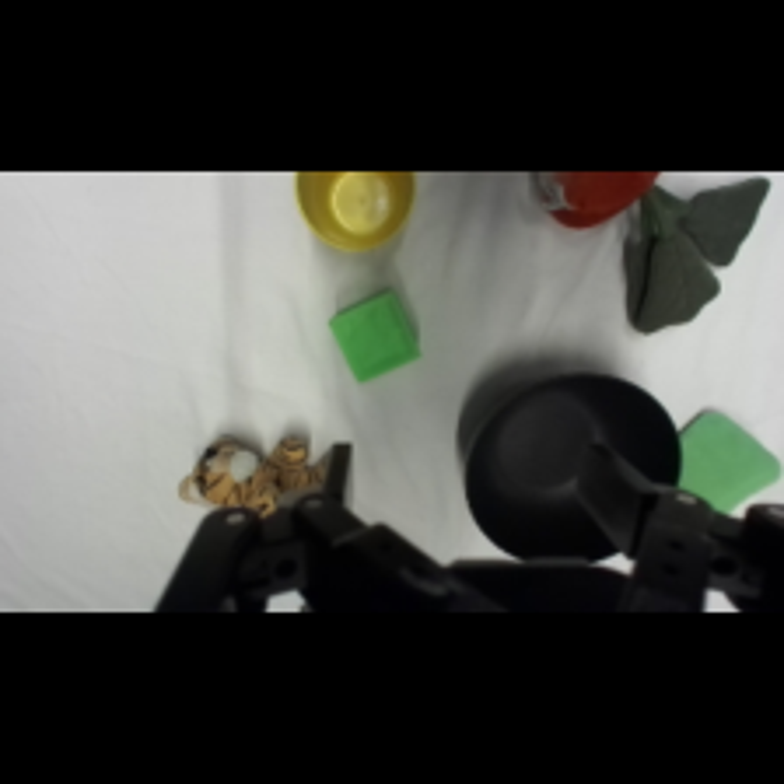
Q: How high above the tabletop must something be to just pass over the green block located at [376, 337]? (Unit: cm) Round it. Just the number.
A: 5
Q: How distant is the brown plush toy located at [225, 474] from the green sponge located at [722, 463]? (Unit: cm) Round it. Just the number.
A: 43
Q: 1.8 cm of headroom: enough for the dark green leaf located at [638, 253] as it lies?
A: No
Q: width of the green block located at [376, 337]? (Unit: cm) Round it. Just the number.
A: 6
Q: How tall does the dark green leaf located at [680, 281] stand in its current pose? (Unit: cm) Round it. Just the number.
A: 4
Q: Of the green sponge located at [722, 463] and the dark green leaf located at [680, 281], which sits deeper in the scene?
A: green sponge
